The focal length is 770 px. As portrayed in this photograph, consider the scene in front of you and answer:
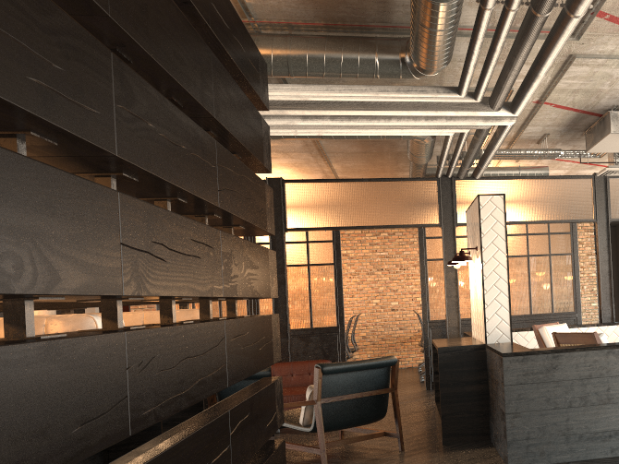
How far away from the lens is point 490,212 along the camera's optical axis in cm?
656

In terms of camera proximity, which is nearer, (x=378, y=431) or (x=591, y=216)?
(x=378, y=431)

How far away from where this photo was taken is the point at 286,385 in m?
8.91

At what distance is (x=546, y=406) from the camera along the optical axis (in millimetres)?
5246

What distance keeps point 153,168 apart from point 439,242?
8.11m

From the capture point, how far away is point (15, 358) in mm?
1819

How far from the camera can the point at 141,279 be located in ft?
8.56

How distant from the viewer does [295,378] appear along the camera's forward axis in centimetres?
891

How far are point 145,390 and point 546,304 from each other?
863 cm

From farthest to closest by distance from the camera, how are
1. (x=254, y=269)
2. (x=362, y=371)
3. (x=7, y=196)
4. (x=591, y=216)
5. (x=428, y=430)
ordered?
(x=591, y=216)
(x=428, y=430)
(x=362, y=371)
(x=254, y=269)
(x=7, y=196)

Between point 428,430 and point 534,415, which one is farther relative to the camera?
point 428,430

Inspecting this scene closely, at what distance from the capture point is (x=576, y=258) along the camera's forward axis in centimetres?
1038

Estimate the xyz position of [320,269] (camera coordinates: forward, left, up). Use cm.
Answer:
(1078, -14, -49)

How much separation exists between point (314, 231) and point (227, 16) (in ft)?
18.9

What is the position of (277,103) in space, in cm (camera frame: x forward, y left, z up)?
(621, 20, 94)

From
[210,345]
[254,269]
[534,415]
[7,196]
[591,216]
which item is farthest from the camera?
[591,216]

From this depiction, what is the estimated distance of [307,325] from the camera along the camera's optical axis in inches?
423

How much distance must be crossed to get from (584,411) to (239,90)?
308 centimetres

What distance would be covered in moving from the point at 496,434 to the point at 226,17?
3.58m

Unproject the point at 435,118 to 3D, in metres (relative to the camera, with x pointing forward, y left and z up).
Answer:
(6.58, -1.00, 0.96)

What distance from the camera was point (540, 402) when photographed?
17.2ft

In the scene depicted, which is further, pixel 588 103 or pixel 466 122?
pixel 588 103

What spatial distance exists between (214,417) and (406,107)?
3.39 metres
